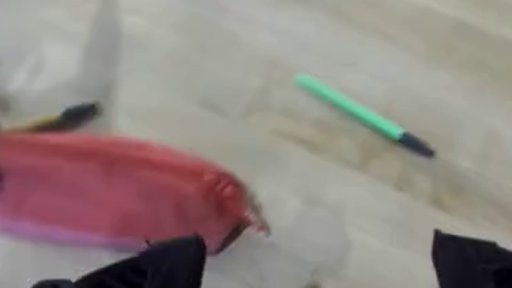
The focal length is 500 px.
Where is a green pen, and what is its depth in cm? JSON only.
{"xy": [372, 120], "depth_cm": 44.5}
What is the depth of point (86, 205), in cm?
39.1
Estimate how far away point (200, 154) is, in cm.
45.6
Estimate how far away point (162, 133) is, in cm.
46.2
